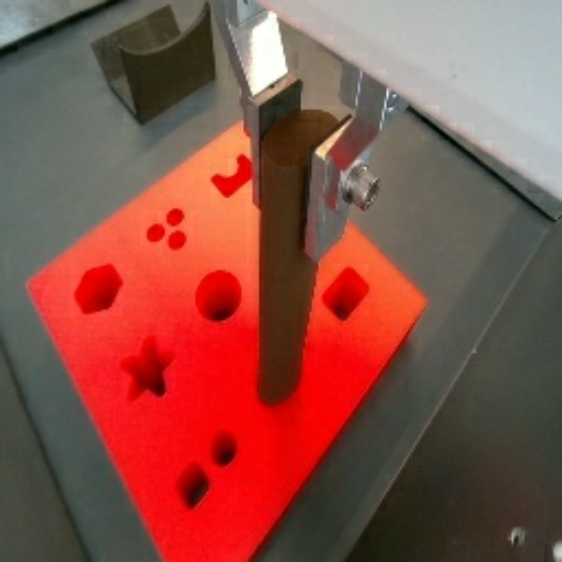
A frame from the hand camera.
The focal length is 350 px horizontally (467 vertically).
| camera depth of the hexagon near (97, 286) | 11 in |
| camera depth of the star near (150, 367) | 10 in |
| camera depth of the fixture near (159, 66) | 16 in |
